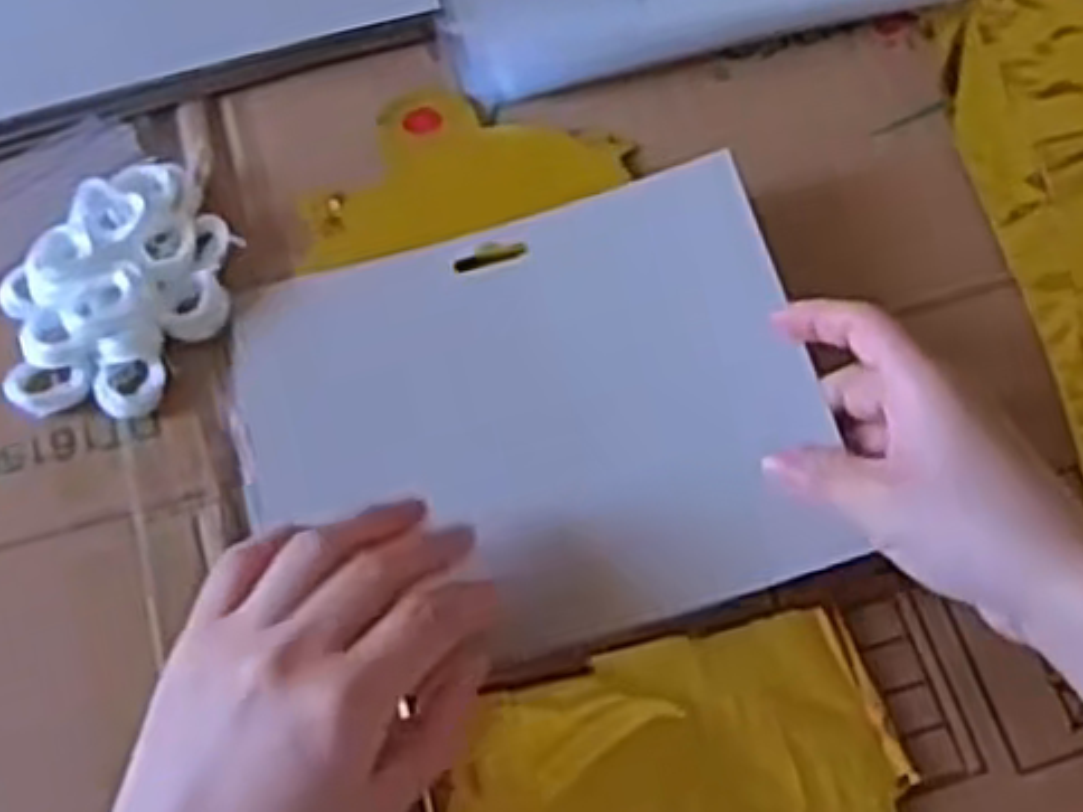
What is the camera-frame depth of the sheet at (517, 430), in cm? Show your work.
Opposite edges: (247, 520), (807, 353)
Actual size parallel to the image plane ≈ 20.3 cm
Apparent size = √((807 − 247)² + (520 − 353)²) = 584 px
Focal length ≈ 1500 px
Distance from the camera = focal length × actual size / apparent size = 1500 × 20.3 / 584 = 52.1 cm
